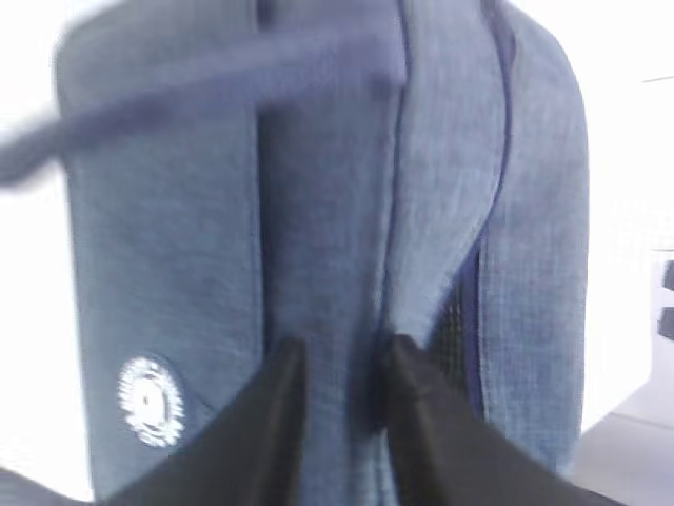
From the lens, the surface at [230, 454] is about seven centimetres away.
Between the surface at [482, 433] and the surface at [433, 453], the distance is one centimetre.
Of the pair the surface at [3, 104] and the surface at [433, 453], the one farther out is the surface at [3, 104].
The depth of the surface at [211, 482] is seven centimetres.
The depth of the surface at [221, 436] is eight centimetres.
